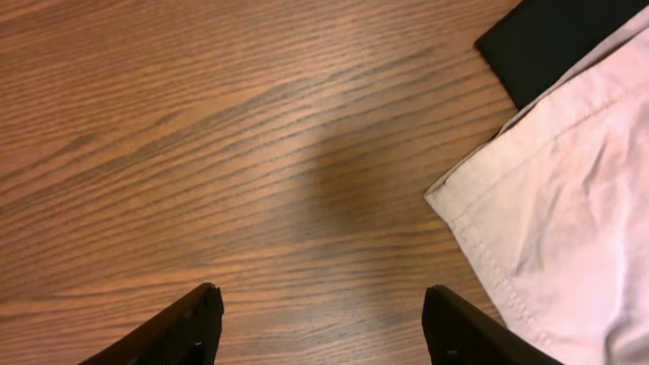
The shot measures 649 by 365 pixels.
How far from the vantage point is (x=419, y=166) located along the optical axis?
0.24m

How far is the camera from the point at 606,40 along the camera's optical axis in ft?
0.69

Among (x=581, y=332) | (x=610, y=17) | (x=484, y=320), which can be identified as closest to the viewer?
(x=484, y=320)

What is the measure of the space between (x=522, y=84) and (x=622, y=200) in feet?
0.34

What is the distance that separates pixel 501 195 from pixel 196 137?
0.23 meters

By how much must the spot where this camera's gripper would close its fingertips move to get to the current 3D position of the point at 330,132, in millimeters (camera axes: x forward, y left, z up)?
(147, -6, 71)

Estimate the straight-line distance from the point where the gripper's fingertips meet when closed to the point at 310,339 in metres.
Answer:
0.20

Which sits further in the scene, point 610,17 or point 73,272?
point 73,272

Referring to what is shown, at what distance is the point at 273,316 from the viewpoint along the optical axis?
268 mm

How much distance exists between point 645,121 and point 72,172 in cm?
41.1

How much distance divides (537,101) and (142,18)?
285 mm

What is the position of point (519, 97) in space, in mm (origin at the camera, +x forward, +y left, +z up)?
(227, -138, 58)

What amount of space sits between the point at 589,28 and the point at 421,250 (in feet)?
0.61

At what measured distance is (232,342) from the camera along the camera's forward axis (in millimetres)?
274

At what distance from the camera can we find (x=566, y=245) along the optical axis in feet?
0.78

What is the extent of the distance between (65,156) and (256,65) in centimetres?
16.9

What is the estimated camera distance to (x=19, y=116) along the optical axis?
25.4 centimetres

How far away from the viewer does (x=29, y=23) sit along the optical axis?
0.24 metres

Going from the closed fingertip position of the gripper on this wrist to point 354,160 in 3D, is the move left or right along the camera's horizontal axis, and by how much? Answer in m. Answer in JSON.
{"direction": "right", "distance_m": 0.025}

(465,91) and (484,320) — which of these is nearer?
(484,320)

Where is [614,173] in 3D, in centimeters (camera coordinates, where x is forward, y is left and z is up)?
(22.2, -19.9, 0.5)

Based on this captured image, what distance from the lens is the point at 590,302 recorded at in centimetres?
24.3

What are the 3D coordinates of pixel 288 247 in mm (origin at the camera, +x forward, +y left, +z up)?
(258, 26, -52)

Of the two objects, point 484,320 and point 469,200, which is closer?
point 484,320

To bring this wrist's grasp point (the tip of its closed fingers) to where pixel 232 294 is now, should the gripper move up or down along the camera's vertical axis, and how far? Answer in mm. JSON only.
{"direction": "down", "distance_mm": 58}

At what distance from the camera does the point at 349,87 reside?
0.24 m

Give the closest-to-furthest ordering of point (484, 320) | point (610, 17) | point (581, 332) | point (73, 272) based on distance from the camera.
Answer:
point (484, 320) → point (610, 17) → point (581, 332) → point (73, 272)
